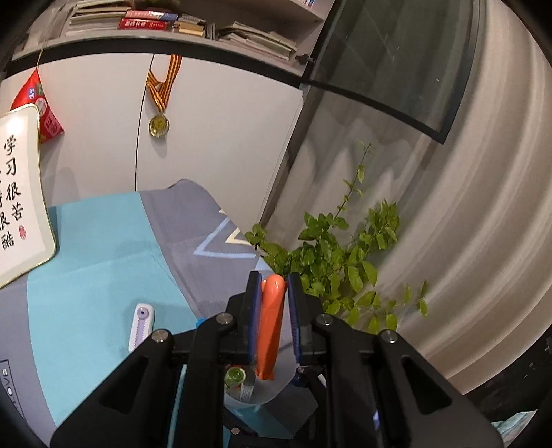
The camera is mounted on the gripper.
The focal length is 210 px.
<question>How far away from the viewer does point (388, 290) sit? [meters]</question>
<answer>It's 0.658 meters away.</answer>
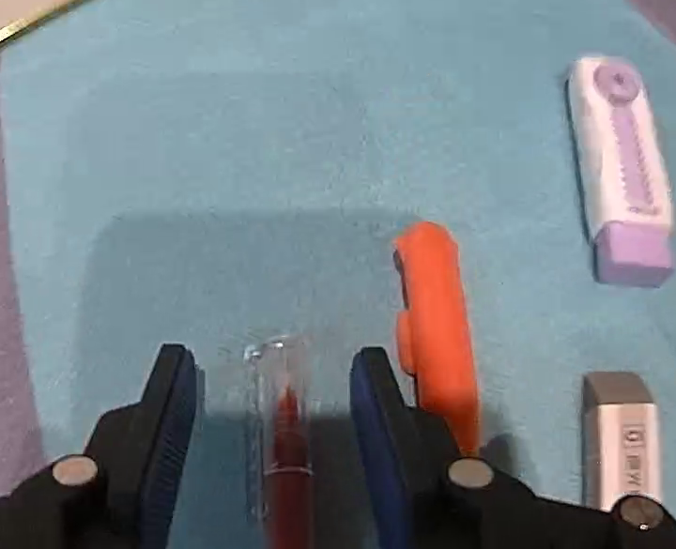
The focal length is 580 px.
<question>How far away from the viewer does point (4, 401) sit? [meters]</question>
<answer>It's 0.128 meters away.</answer>
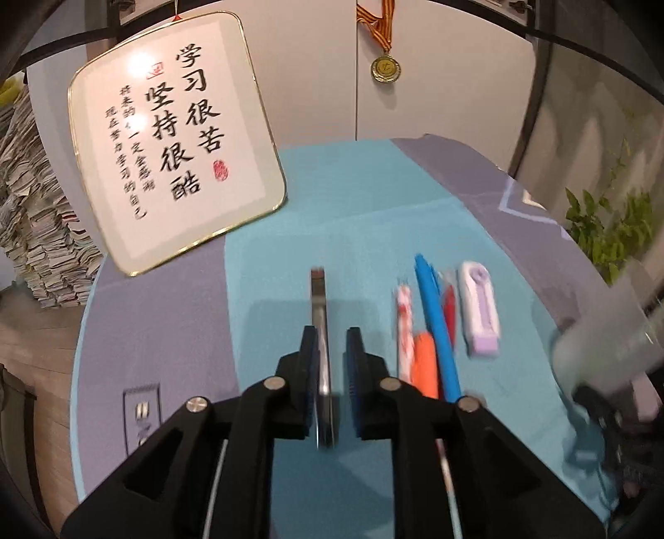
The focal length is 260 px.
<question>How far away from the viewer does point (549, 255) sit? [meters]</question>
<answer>It's 0.206 meters away.</answer>
